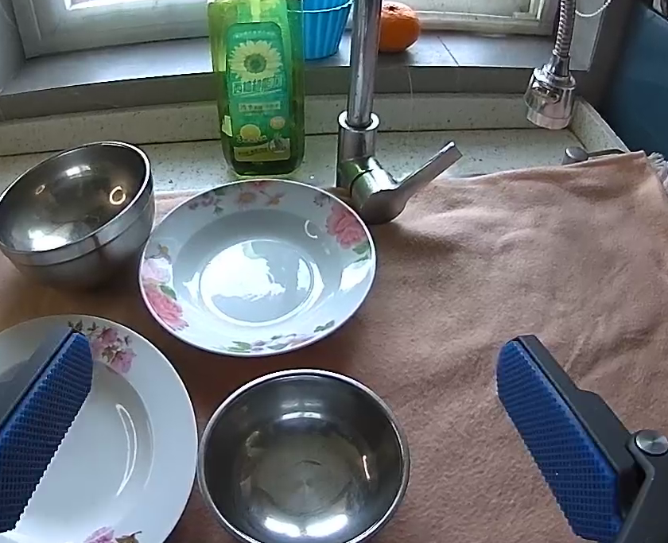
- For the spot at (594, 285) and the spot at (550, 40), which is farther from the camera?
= spot at (550, 40)
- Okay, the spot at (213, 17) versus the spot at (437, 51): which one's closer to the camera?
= spot at (213, 17)
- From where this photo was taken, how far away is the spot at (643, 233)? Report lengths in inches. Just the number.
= 16.9
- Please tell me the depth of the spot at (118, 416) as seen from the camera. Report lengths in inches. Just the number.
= 11.6
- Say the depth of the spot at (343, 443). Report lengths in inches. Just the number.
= 11.1
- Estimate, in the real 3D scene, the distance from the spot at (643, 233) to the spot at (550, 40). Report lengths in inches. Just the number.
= 14.0
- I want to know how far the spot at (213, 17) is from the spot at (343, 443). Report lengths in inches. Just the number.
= 14.6
